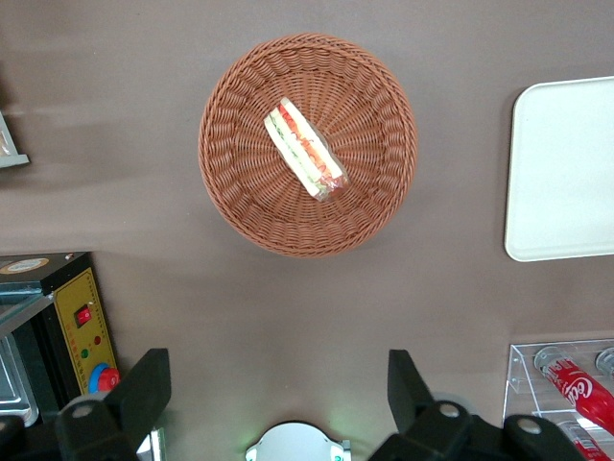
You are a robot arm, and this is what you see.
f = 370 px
**What's the sideways correction so the jaws line up with the sandwich?**
0.9 centimetres right

**What is the distance between the camera and the sandwich?
Options: 45.7 centimetres | 72.6 centimetres**
45.7 centimetres

